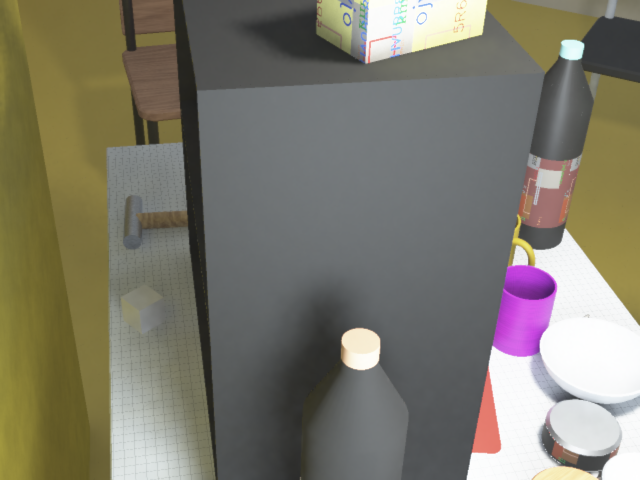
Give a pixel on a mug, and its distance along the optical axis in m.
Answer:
(524,315), 1.095 m

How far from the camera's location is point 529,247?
1198 millimetres

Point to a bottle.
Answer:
(555, 149)

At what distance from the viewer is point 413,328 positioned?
799mm

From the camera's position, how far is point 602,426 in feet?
3.257

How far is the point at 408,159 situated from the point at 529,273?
507 mm

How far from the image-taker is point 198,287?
4.014 feet

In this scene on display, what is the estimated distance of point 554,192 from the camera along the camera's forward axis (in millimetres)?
1274

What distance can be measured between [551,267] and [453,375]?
508 millimetres

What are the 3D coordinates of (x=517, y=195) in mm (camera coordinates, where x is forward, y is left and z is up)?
(734, -164, 37)

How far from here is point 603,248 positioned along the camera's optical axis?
2.565m

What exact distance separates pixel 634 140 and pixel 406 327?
101.48 inches

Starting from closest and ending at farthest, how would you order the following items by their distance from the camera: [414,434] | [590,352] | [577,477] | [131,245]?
[577,477] < [414,434] < [590,352] < [131,245]

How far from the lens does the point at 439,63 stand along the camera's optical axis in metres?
0.680

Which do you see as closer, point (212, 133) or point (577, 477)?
point (212, 133)

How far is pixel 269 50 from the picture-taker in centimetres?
69.1

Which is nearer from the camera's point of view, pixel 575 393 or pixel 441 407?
pixel 441 407

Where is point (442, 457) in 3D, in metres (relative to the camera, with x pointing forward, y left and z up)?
(0.911, -0.127, -0.225)
